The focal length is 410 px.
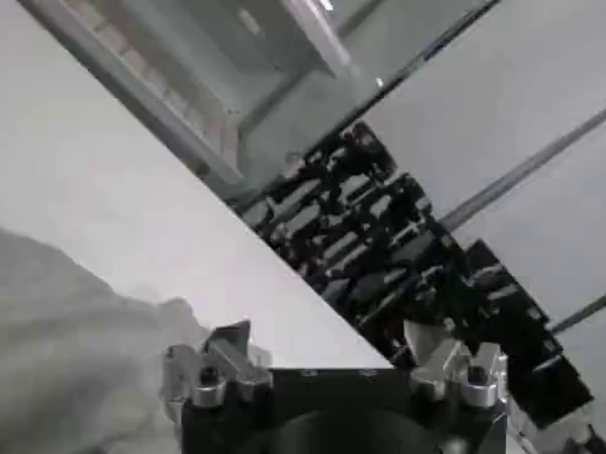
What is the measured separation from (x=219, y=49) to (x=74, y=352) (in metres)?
1.11

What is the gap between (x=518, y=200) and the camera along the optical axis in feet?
6.56

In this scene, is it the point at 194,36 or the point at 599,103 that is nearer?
the point at 194,36

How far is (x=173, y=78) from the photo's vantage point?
104.0cm

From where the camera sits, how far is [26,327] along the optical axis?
0.771ft

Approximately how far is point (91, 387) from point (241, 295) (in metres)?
0.25

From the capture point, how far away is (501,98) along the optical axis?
1681 mm

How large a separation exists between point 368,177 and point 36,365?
1066mm

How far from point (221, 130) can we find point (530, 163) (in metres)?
1.51

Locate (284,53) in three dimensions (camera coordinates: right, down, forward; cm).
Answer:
(-5.5, -51.8, 122.1)

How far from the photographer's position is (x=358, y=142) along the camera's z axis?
1.22 m

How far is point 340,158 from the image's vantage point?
3.996ft

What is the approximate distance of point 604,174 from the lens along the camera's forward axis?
2010mm

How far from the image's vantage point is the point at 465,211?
196.7 centimetres

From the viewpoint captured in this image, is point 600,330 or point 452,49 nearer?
point 452,49

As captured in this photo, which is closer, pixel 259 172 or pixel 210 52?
pixel 259 172

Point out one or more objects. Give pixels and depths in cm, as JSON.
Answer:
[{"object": "shirt", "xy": [22, 333], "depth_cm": 23.0}]

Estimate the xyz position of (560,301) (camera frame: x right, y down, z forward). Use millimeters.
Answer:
(1539, 446, 2398)
